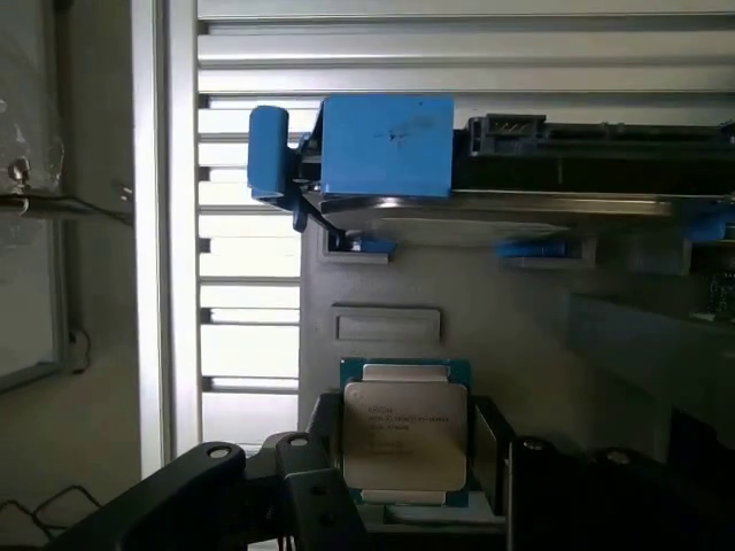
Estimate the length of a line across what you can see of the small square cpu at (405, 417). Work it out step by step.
Actual size: about 4.1 cm
Endpoints: (404, 501), (406, 364)
Size in the image = sqrt((406 - 404)^2 + (501 - 364)^2) = 137 px
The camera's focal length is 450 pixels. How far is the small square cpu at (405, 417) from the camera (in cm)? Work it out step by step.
Depth = focal length * actual size / size in the image = 450 * 4.1 / 137 = 13.5 cm
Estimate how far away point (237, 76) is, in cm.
25.0
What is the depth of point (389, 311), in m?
0.237
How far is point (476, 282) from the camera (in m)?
0.242
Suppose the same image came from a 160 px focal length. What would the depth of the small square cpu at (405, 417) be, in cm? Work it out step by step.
Depth = focal length * actual size / size in the image = 160 * 4.1 / 137 = 4.8 cm
